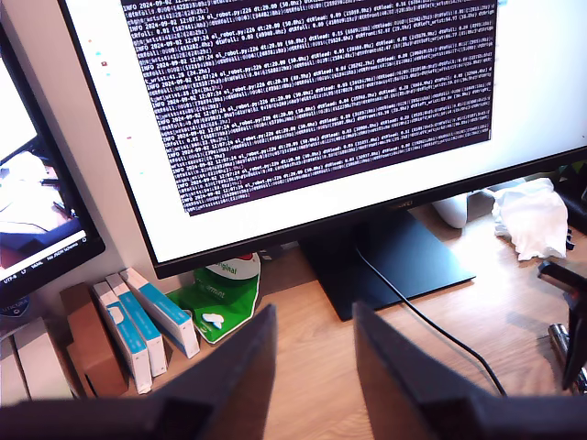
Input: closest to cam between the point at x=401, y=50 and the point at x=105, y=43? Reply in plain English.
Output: Looking at the point at x=401, y=50 and the point at x=105, y=43, the camera sits closer to the point at x=105, y=43.
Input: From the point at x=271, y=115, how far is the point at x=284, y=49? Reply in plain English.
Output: The point at x=284, y=49 lies at a distance from the point at x=271, y=115 of about 2.4 inches.
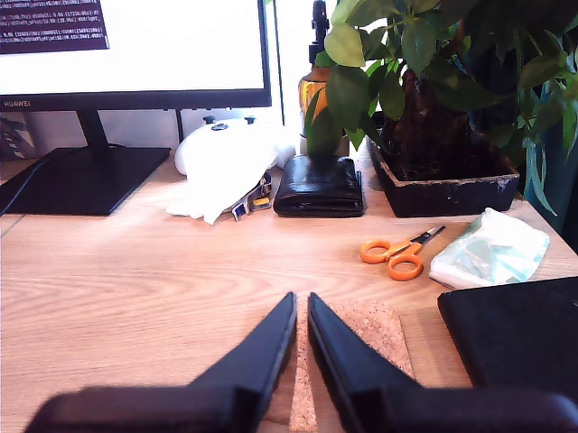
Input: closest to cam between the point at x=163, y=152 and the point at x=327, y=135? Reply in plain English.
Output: Looking at the point at x=163, y=152 and the point at x=327, y=135, the camera sits closer to the point at x=327, y=135.
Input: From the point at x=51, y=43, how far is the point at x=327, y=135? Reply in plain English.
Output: The point at x=327, y=135 lies at a distance from the point at x=51, y=43 of about 12.0 inches.
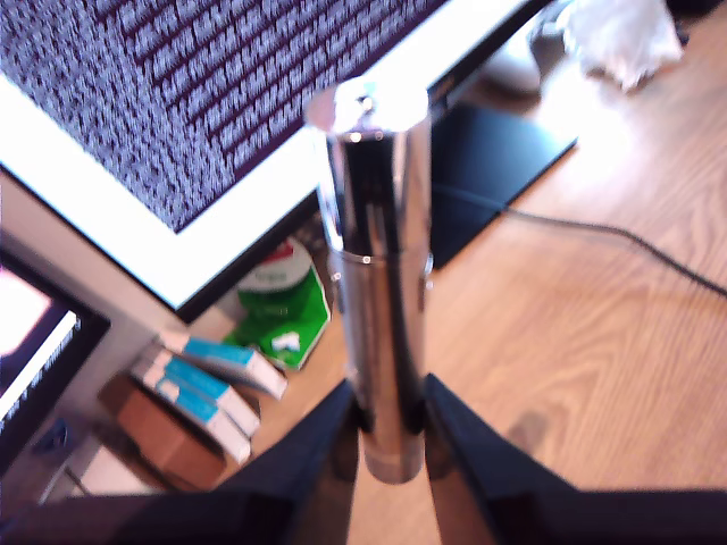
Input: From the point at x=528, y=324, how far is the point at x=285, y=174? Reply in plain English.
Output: The point at x=285, y=174 lies at a distance from the point at x=528, y=324 of about 8.6 inches.
